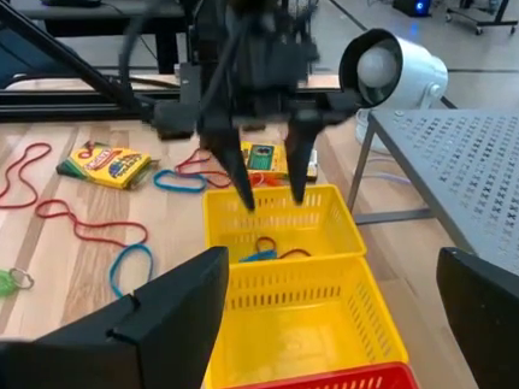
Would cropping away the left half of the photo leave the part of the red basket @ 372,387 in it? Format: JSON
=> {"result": "yes"}
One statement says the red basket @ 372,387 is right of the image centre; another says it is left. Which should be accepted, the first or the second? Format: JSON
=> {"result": "the first"}
